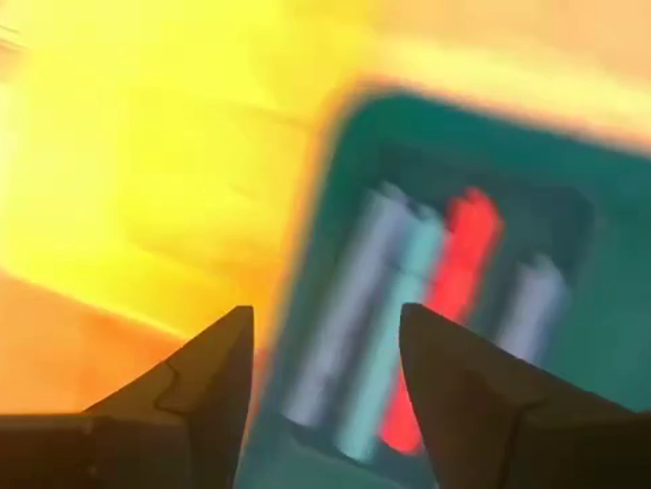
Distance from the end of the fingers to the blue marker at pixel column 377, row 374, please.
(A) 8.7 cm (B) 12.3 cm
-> (B) 12.3 cm
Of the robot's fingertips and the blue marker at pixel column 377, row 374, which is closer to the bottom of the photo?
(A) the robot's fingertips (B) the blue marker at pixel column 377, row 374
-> (B) the blue marker at pixel column 377, row 374
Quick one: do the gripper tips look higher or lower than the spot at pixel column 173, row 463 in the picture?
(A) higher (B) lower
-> (A) higher
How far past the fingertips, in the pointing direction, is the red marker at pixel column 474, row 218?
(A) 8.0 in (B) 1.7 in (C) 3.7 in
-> (C) 3.7 in
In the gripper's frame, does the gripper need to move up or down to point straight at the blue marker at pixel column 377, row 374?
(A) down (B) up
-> (A) down
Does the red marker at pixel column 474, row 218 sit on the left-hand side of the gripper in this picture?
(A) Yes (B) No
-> (B) No
